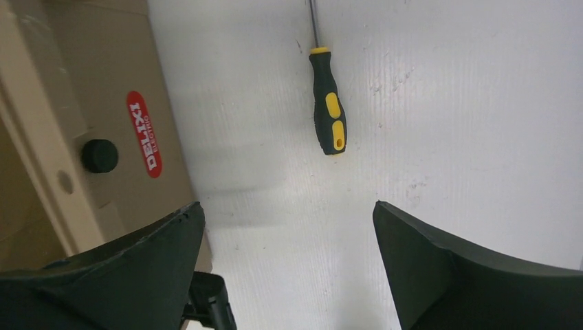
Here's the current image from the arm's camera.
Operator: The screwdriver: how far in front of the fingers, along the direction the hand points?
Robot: 5.2 inches
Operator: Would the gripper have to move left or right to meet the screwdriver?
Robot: right
